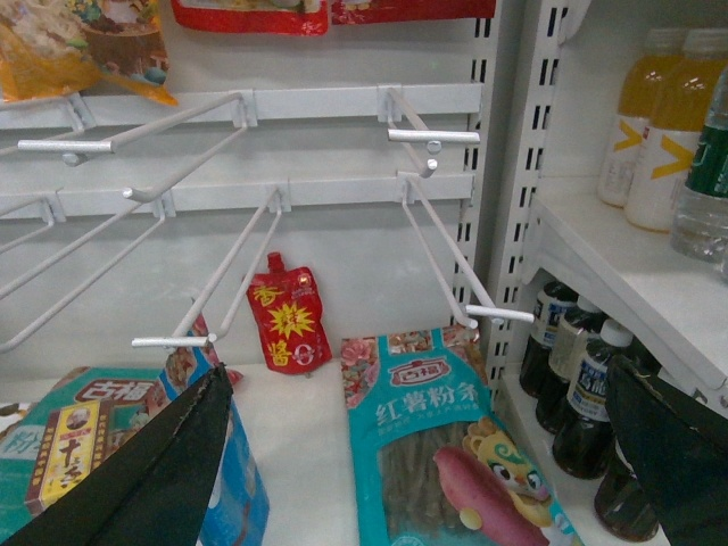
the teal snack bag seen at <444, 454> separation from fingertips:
16 inches
